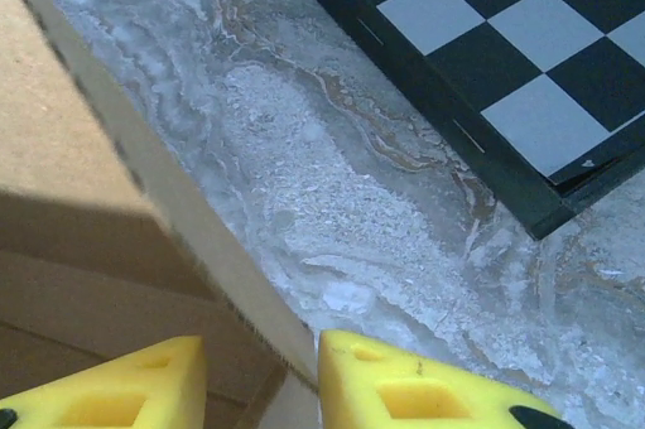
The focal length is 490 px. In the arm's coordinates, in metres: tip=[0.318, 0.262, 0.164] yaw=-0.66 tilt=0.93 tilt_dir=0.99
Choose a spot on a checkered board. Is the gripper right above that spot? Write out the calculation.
Checkered board: at (508, 8)
Spot straight below the gripper: (297, 400)
Error right in the picture ≈ 0.121 m
Error up in the picture ≈ 0.179 m
Picture right, in the arm's axes = (cos(yaw), sin(yaw)) = (cos(-0.66), sin(-0.66)) = (0.790, -0.613)
Picture up, in the arm's axes = (-sin(yaw), cos(yaw)) = (0.613, 0.790)
Move = error right * picture right + error up * picture up = 0.121 * (0.790, -0.613) + 0.179 * (0.613, 0.790) = (0.205, 0.067) m
New position = tip + move = (0.318, 0.262) + (0.205, 0.067) = (0.523, 0.329) m
Distance to move = sqrt(0.205^2 + 0.067^2) = 0.216 m
Lined up (within 0.02 m)? 0.216 >= 0.02, so no
